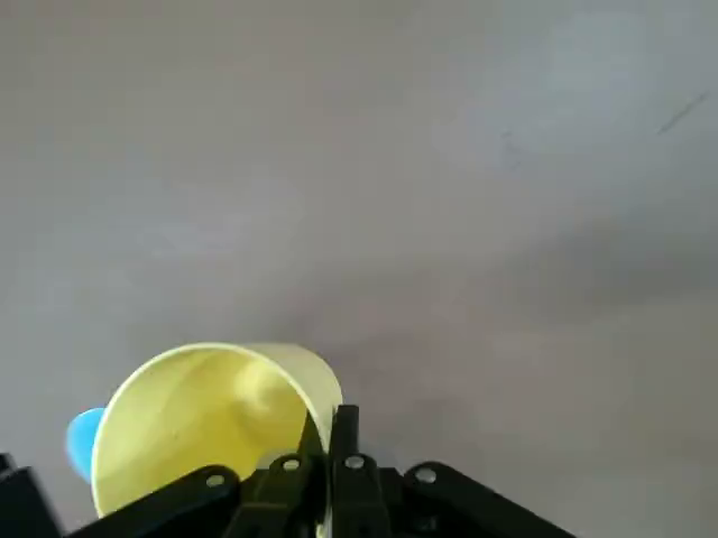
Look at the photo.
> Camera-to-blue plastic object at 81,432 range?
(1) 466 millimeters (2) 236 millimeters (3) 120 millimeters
1
